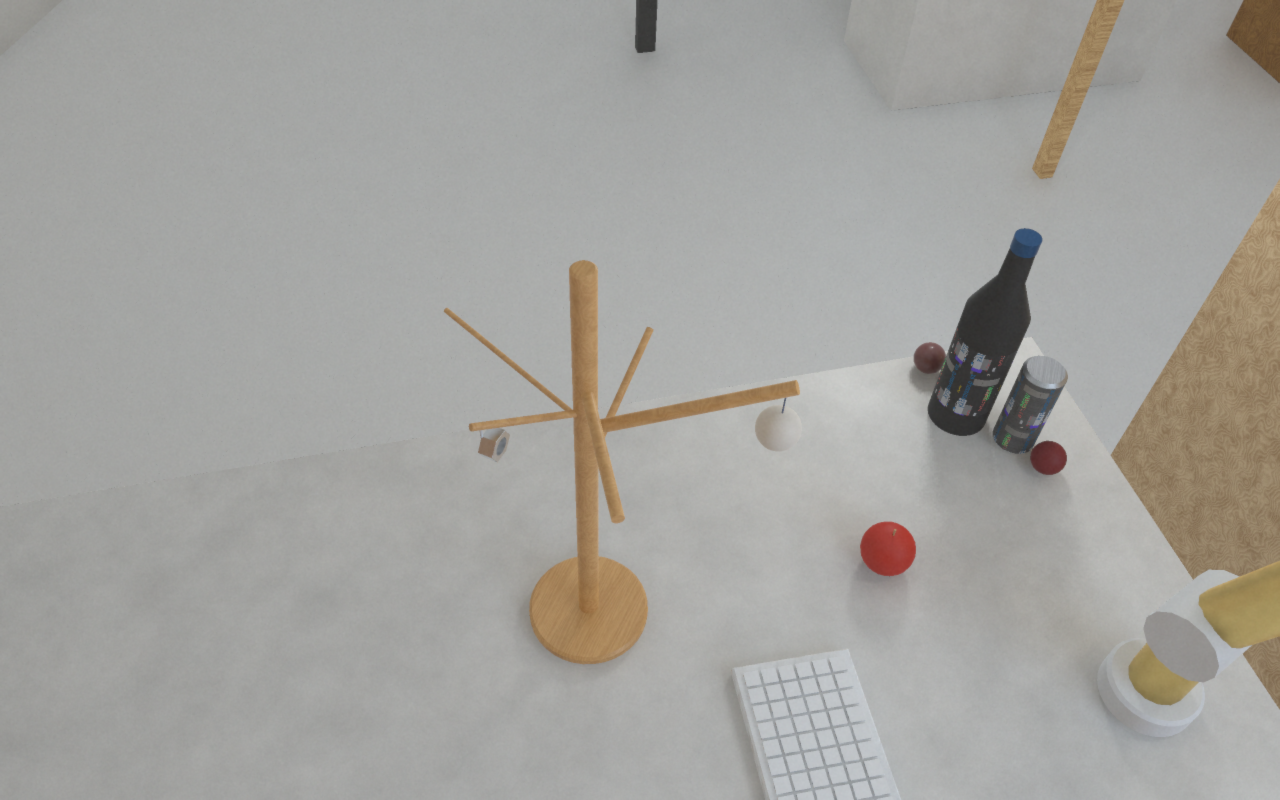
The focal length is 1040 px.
Measured from the camera, the closer of the nut seen at [494, 444] and the spot at pixel [1162, 733] is the nut seen at [494, 444].
Seen from the camera, the spot at pixel [1218, 561] lies at a depth of 5.2 feet.
The camera sees the can seen at [1029, 404] at a depth of 4.1 feet.
Of the ball seen at [929, 357] and the spot at pixel [1220, 630], the one with the larger depth is the ball seen at [929, 357].
The distance between the lens and the spot at pixel [1257, 369] is 4.7 feet.
